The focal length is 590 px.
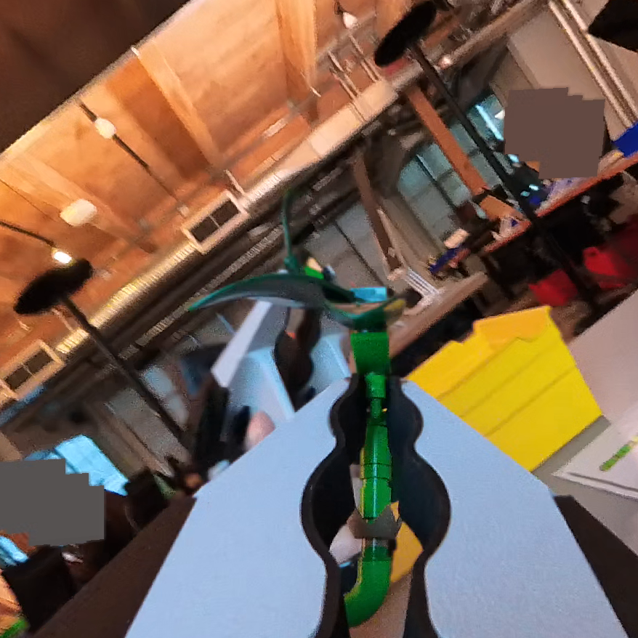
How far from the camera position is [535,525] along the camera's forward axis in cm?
8.1

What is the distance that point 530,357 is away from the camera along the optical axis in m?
0.45

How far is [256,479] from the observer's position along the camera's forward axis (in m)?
0.10

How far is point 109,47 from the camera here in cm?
370.5

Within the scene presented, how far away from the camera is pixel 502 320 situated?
569 mm

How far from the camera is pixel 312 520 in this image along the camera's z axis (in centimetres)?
8.8
